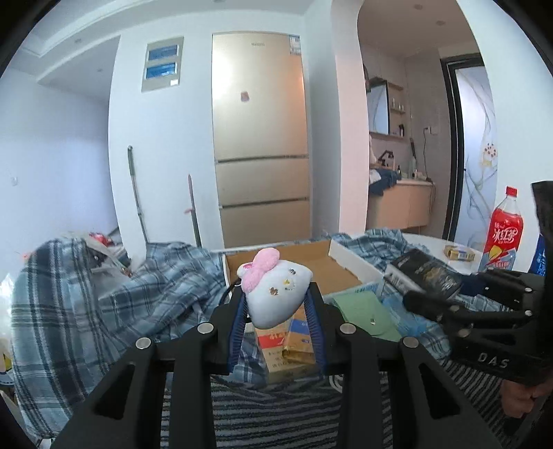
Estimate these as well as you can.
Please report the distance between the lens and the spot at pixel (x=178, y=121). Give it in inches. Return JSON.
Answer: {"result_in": 52.1}
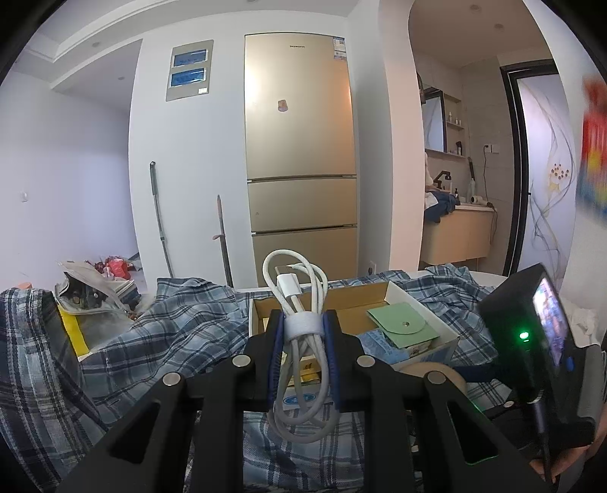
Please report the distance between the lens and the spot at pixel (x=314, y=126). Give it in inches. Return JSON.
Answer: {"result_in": 38.1}
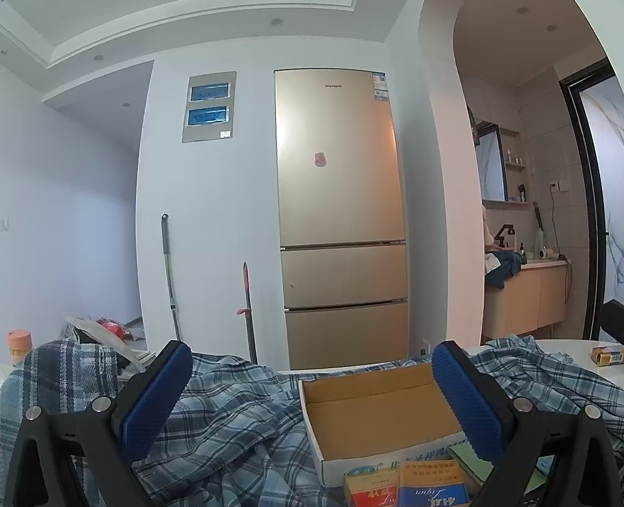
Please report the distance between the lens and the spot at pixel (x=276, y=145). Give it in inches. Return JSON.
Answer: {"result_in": 44.3}
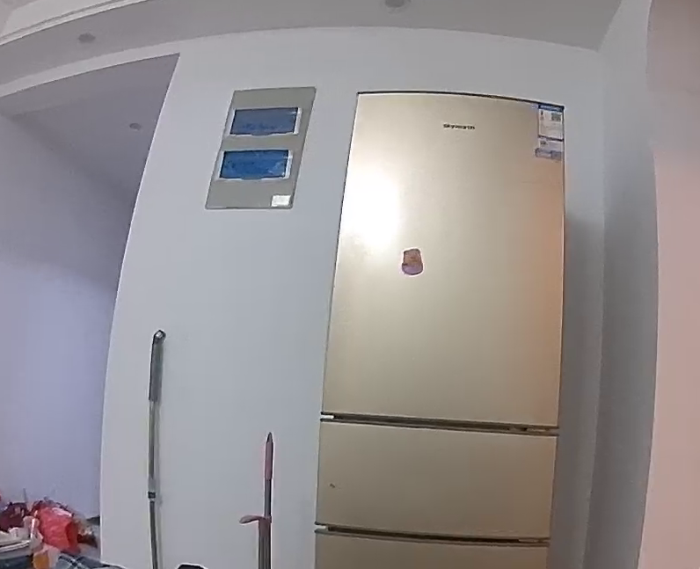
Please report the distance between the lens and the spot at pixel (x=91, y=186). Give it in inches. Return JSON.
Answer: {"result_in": 135.8}
